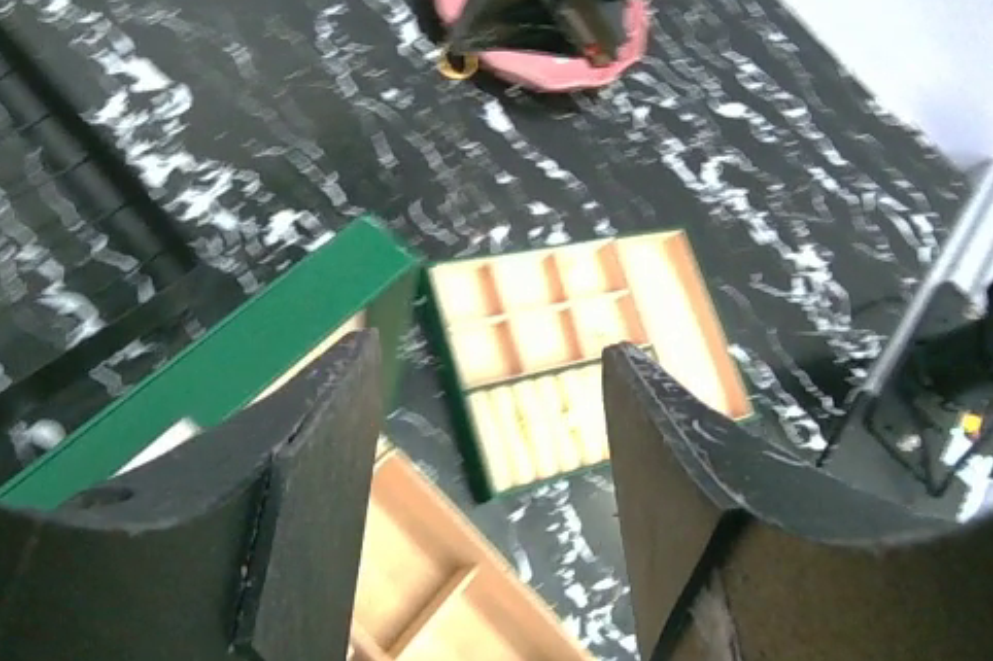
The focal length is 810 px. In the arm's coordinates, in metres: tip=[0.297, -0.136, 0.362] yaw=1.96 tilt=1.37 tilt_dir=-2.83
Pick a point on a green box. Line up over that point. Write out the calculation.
Green box: pixel (363, 274)
Spot straight below the gripper: (258, 567)
Offset right in the picture ≈ -0.002 m
Offset up in the picture ≈ 0.075 m
Picture right, in the arm's axes = (cos(yaw), sin(yaw)) = (cos(1.96), sin(1.96)) = (-0.379, 0.925)
Picture up, in the arm's axes = (-sin(yaw), cos(yaw)) = (-0.925, -0.379)
Move = offset right × picture right + offset up × picture up = -0.002 × (-0.379, 0.925) + 0.075 × (-0.925, -0.379) = (-0.069, -0.030) m
Target = tip + move = (0.297, -0.136) + (-0.069, -0.030) = (0.228, -0.166) m
Length of the move = √((-0.069)² + (-0.030)²) = 0.075 m
Lined up before the move (within 0.02 m)? 0.075 ≥ 0.02, so no
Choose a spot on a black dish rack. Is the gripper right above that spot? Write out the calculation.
Black dish rack: pixel (11, 256)
Spot straight below the gripper: (258, 567)
Offset right in the picture ≈ -0.160 m
Offset up in the picture ≈ 0.154 m
Picture right, in the arm's axes = (cos(yaw), sin(yaw)) = (cos(1.96), sin(1.96)) = (-0.379, 0.925)
Picture up, in the arm's axes = (-sin(yaw), cos(yaw)) = (-0.925, -0.379)
Move = offset right × picture right + offset up × picture up = -0.160 × (-0.379, 0.925) + 0.154 × (-0.925, -0.379) = (-0.082, -0.206) m
Target = tip + move = (0.297, -0.136) + (-0.082, -0.206) = (0.215, -0.342) m
Length of the move = √((-0.082)² + (-0.206)²) = 0.222 m
Lined up (within 0.02 m)? 0.222 ≥ 0.02, so no
